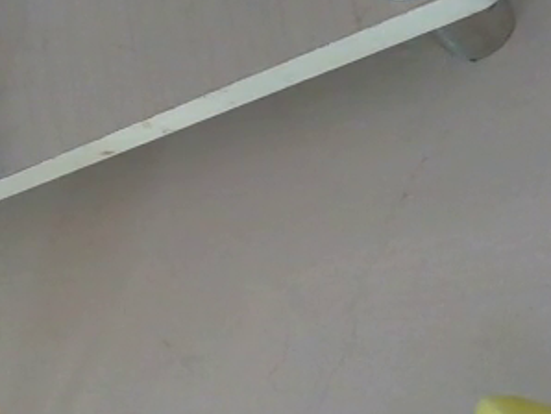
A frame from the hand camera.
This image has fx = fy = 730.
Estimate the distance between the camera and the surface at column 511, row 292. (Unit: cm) 21.1
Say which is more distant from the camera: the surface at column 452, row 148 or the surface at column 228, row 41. surface at column 452, row 148
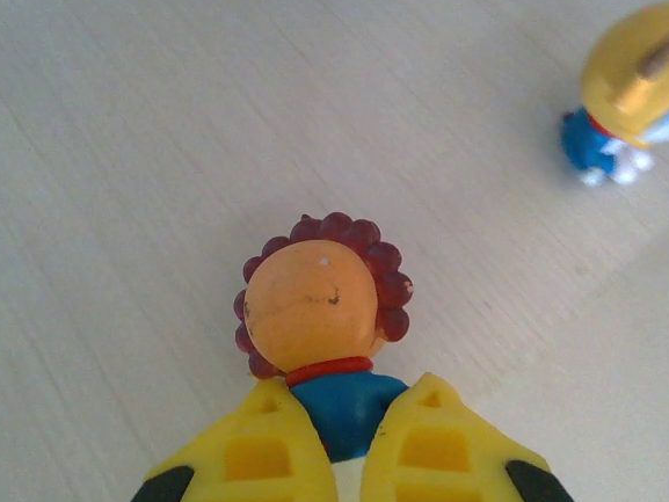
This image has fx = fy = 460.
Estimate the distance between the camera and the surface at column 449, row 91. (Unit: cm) 13.0
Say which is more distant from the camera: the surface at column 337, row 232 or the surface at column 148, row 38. surface at column 148, row 38
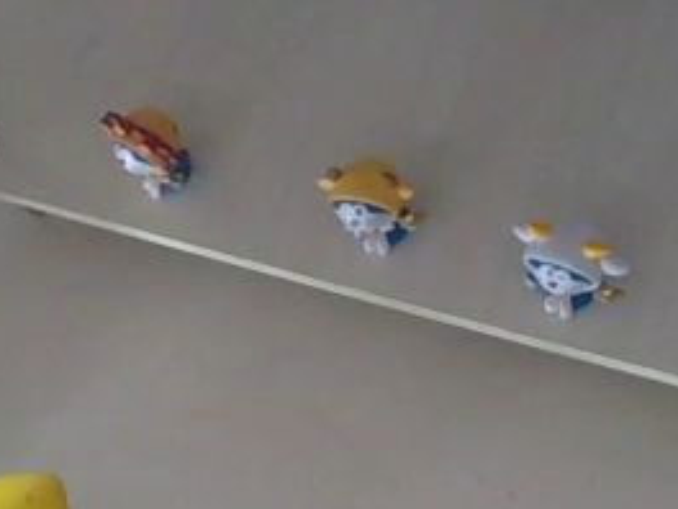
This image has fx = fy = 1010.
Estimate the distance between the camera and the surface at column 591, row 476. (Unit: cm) 42.5
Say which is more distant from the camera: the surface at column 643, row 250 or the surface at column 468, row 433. surface at column 468, row 433
